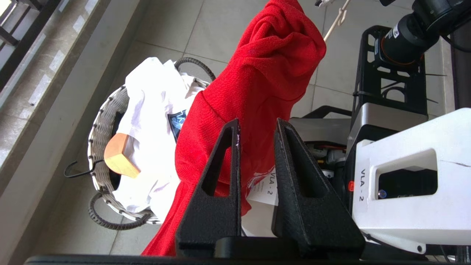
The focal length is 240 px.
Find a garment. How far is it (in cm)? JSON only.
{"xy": [162, 91], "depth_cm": 60.9}
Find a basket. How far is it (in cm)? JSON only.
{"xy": [113, 107], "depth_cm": 62.8}
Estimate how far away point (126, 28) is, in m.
1.007
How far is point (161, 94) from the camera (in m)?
0.607
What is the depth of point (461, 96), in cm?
104.1
